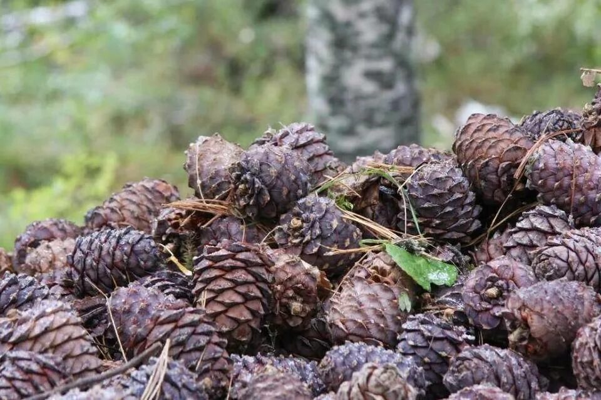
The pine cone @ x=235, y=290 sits 72 cm from the camera.
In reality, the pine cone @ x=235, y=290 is 5 cm wide.
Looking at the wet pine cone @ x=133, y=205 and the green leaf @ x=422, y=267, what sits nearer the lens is the green leaf.
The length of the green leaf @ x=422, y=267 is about 5 cm.
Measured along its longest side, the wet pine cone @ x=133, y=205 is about 7 cm.
